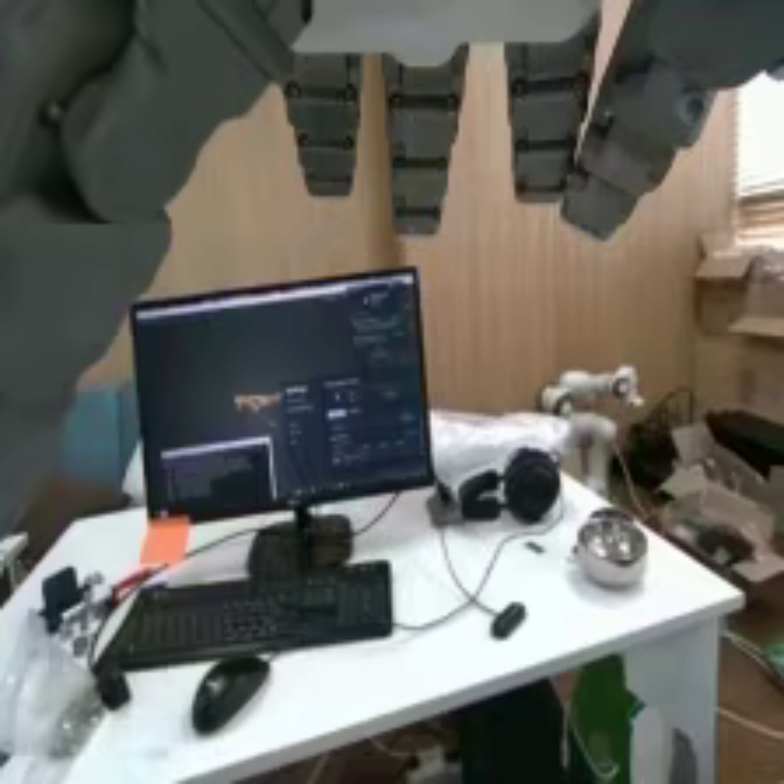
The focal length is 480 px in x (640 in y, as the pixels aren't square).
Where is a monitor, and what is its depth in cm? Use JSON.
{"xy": [288, 397], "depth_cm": 90.9}
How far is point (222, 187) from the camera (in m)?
2.37
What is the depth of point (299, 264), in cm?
251.1
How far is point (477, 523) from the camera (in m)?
0.98
